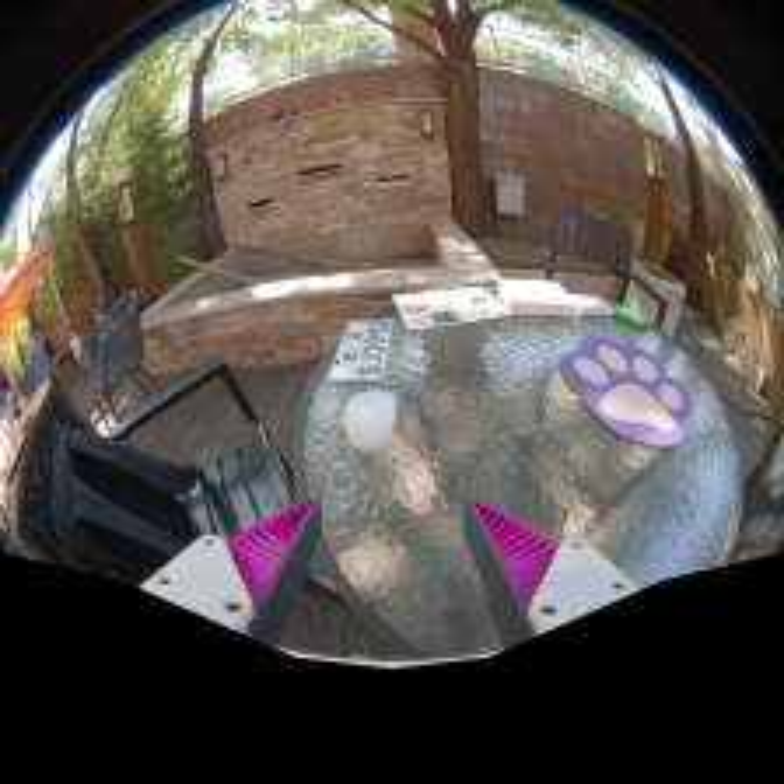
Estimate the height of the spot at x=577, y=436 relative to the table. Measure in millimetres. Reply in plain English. It's 0mm up.
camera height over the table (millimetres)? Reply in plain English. It's 273mm up.
